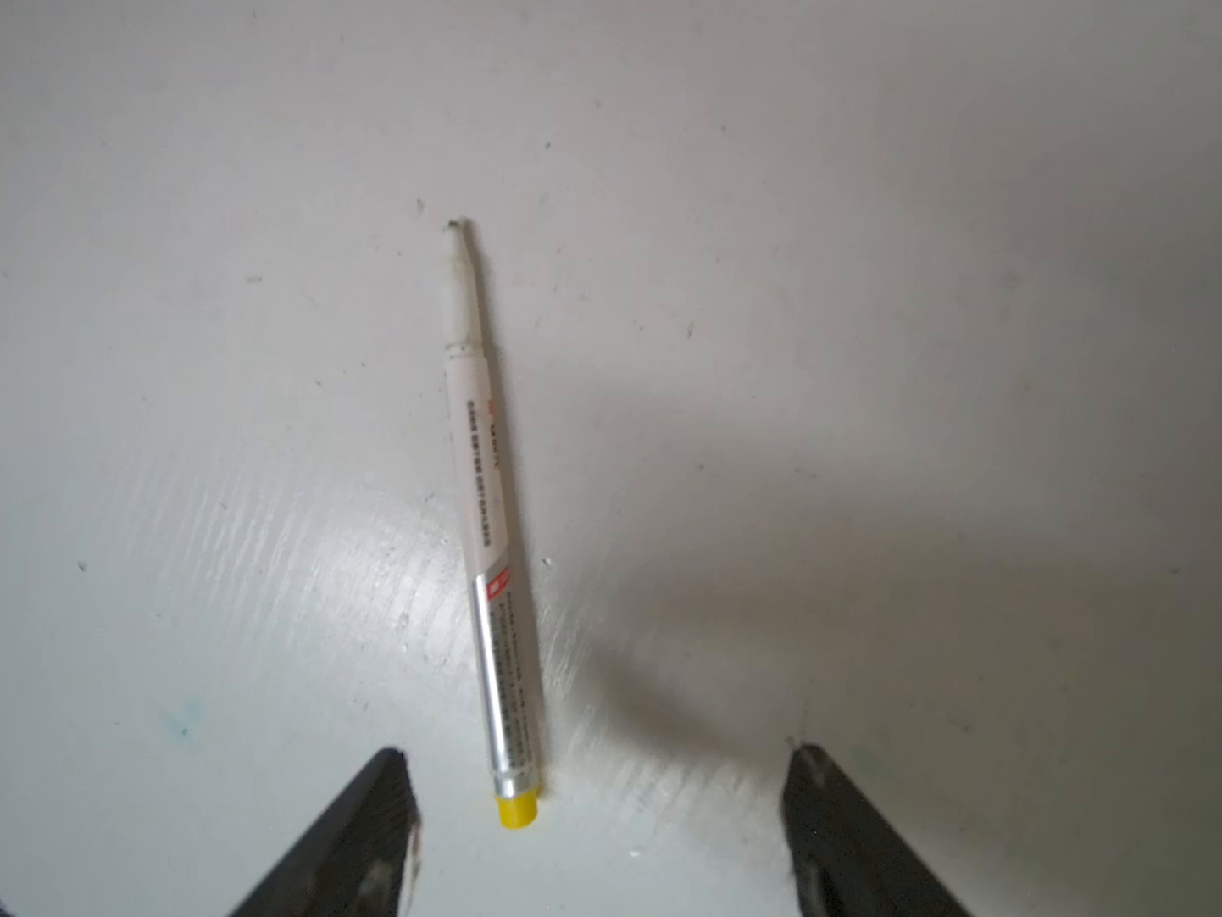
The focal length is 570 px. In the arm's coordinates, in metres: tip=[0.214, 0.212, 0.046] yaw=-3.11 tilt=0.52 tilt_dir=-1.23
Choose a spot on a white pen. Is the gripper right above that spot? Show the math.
White pen: pixel (513, 758)
Where the gripper would land: (618, 699)
Offset right in the image ≈ -0.024 m
Offset up in the image ≈ -0.013 m
Image right, in the arm's axes = (cos(yaw), sin(yaw)) = (cos(-3.11), sin(-3.11)) = (-1.000, -0.032)
Image up, in the arm's axes = (-sin(yaw), cos(yaw)) = (0.032, -1.000)
Move = offset right × image right + offset up × image up = -0.024 × (-1.000, -0.032) + (-0.013) × (0.032, -1.000) = (0.024, 0.014) m
Goal = tip + move = (0.214, 0.212) + (0.024, 0.014) = (0.238, 0.226) m
Length of the move = √(0.024² + 0.014²) = 0.028 m
Lined up (within 0.02 m)? 0.028 ≥ 0.02, so no
